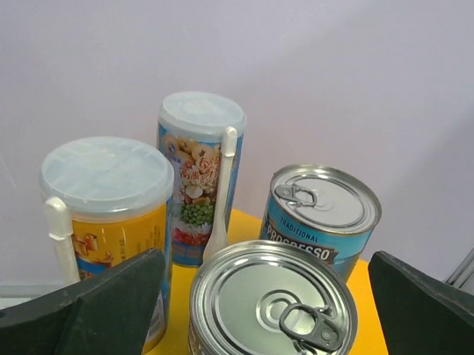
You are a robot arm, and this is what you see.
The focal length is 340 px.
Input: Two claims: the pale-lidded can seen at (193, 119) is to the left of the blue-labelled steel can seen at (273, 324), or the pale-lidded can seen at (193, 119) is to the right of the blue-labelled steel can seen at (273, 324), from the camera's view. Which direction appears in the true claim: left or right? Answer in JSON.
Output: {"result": "left"}
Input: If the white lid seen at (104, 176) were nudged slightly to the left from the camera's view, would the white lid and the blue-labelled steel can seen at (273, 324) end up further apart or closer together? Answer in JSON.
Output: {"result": "further apart"}
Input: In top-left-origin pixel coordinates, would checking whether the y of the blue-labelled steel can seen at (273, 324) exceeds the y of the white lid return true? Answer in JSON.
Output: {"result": "yes"}
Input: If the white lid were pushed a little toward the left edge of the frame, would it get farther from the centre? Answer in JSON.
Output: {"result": "yes"}
